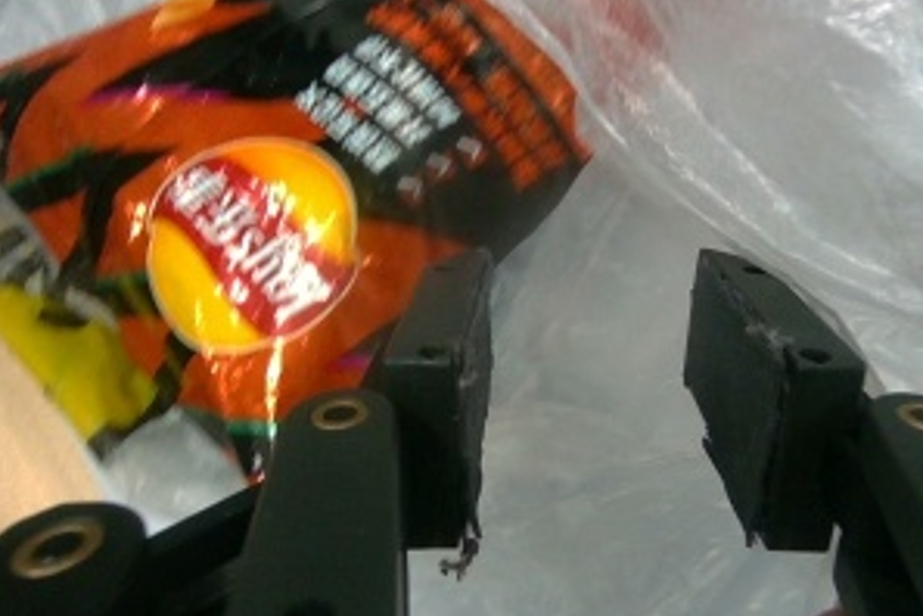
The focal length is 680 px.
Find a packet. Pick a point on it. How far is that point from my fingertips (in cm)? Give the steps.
Where the fingertips would meet: at (577, 315), depth ~ 11.2 cm
Packet: at (253, 200), depth ~ 13.8 cm
Forward = object depth - fingertip depth = 13.8 - 11.2 = 2.6 cm
Right of the fingertips ~ -6.4 cm
Down from the fingertips ~ -2.2 cm
Distance = sqrt(forward**2 + right**2 + down**2) = sqrt(2.6**2 + (-6.4)**2 + (-2.2)**2) = 7.2 cm
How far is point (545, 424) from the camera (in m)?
0.194
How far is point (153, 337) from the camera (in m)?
0.144
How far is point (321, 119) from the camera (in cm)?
14.4
